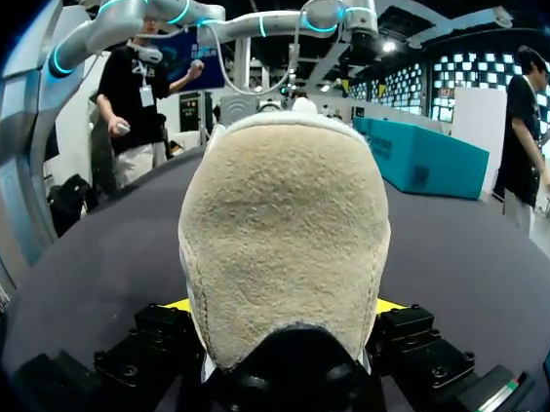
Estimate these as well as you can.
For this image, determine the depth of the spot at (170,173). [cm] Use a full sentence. The camera is separated from the spot at (170,173) by 48.0 centimeters.
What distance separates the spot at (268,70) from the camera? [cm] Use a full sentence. The camera sees the spot at (268,70) at a depth of 584.0 centimeters.
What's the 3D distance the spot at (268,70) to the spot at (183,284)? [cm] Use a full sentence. Between the spot at (268,70) and the spot at (183,284), the distance is 734.2 centimeters.
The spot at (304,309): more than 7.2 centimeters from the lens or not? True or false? false
